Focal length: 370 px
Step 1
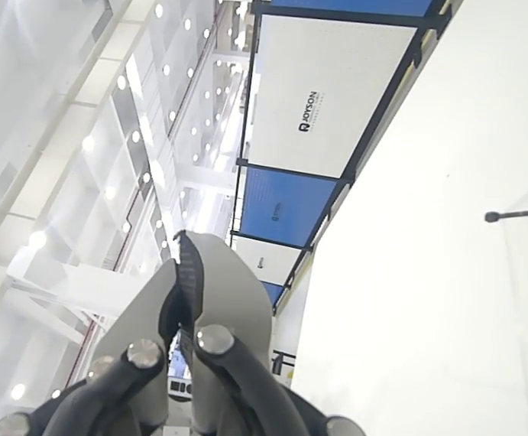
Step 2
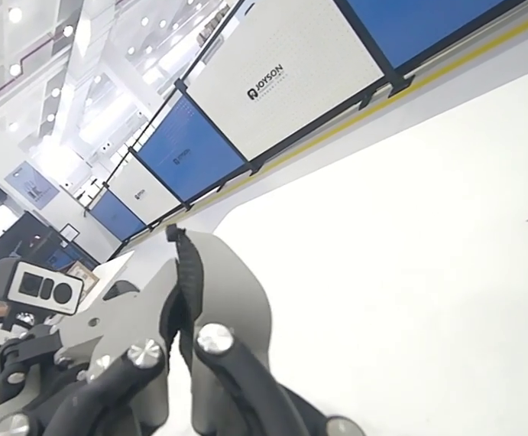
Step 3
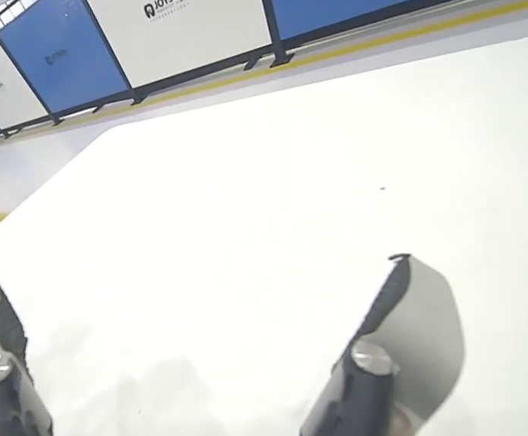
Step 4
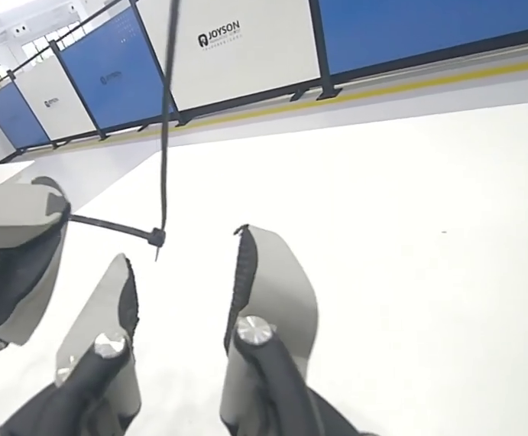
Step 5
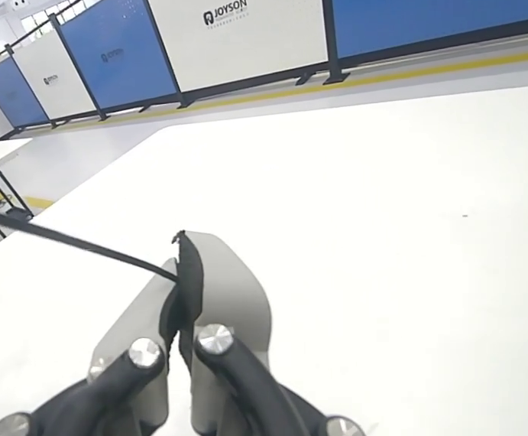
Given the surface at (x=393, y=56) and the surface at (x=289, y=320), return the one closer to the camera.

The surface at (x=289, y=320)

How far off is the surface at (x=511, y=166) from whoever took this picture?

0.34 m

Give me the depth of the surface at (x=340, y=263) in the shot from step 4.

0.31 m

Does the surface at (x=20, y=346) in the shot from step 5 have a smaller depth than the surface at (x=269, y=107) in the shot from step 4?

Yes

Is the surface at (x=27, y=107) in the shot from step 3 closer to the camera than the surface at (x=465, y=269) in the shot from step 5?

No

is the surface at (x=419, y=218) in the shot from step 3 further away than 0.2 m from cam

Yes

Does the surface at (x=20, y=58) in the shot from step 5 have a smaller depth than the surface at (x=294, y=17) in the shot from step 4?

No

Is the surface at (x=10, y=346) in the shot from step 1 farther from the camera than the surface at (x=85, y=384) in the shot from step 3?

Yes

